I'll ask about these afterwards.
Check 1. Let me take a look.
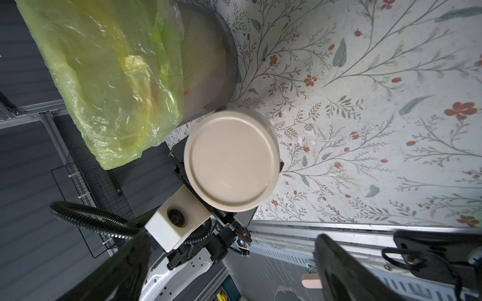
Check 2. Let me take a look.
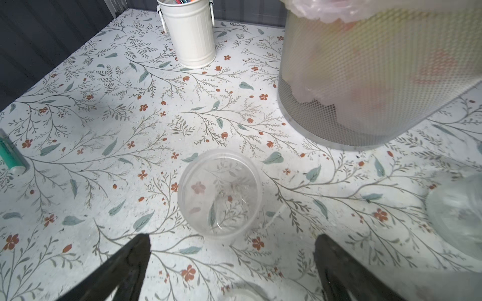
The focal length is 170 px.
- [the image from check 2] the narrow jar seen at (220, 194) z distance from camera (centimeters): 24.3
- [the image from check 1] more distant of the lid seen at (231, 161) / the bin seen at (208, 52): bin
